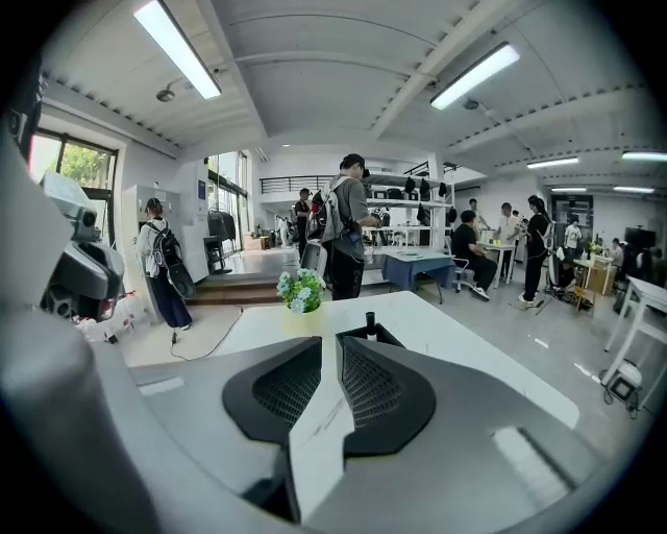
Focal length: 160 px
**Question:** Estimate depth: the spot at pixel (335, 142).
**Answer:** 8 feet

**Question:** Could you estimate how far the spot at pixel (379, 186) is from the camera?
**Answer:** 9 feet

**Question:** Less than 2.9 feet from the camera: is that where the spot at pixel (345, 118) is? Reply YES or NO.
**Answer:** NO

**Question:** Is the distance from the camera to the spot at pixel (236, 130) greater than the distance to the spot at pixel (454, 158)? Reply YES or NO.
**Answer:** NO

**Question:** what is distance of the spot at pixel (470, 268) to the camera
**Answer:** 7 feet

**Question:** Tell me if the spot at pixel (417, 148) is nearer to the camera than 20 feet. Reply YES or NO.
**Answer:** YES

